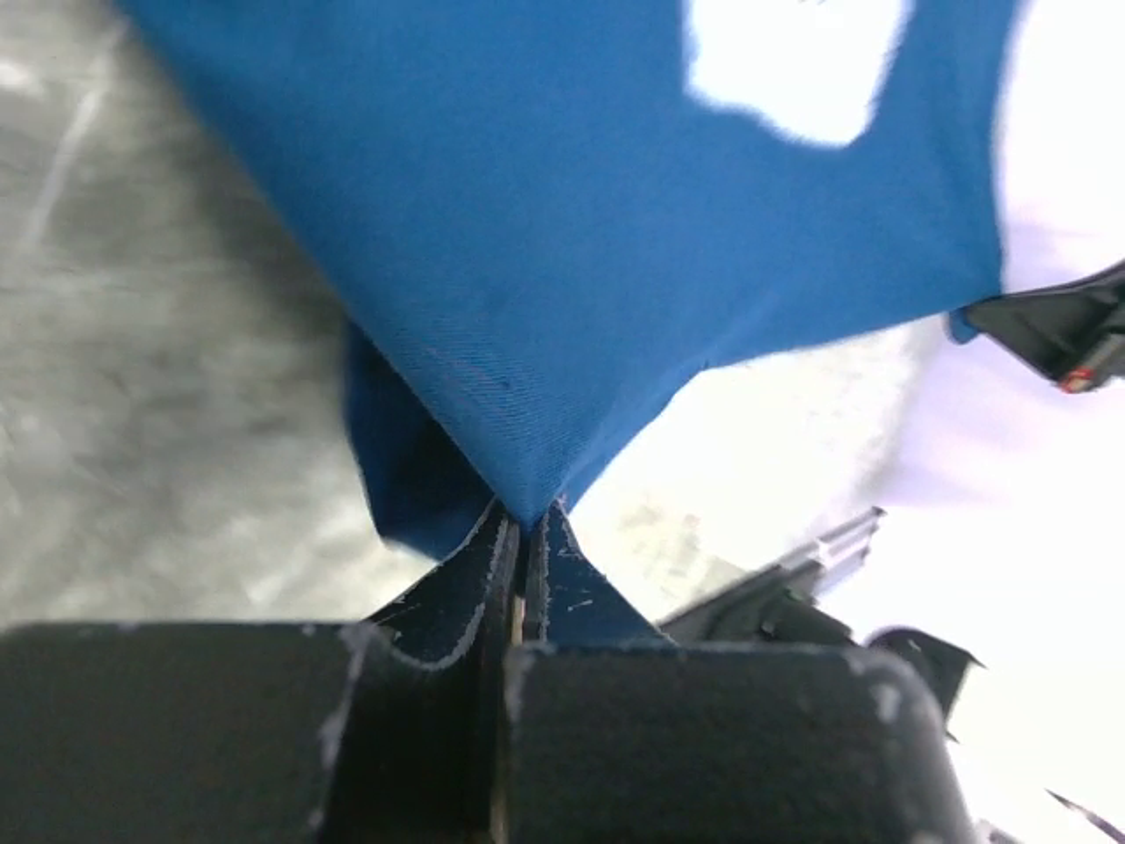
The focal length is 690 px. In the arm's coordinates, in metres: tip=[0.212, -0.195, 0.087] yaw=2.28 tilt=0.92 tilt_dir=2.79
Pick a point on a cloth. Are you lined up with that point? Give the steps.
Cloth: at (580, 266)
Spot straight below the gripper: (334, 401)
Offset right in the picture ≈ 0.088 m
Offset up in the picture ≈ 0.024 m
Picture right, in the arm's axes = (cos(yaw), sin(yaw)) = (cos(2.28), sin(2.28)) = (-0.651, 0.759)
Picture up, in the arm's axes = (-sin(yaw), cos(yaw)) = (-0.759, -0.651)
Move = offset right * picture right + offset up * picture up = 0.088 * (-0.651, 0.759) + 0.024 * (-0.759, -0.651) = (-0.076, 0.051) m
Goal = tip + move = (0.212, -0.195) + (-0.076, 0.051) = (0.136, -0.144) m
Length of the move = sqrt((-0.076)^2 + 0.051^2) = 0.092 m
Lined up (within 0.02 m)? 0.092 >= 0.02, so no
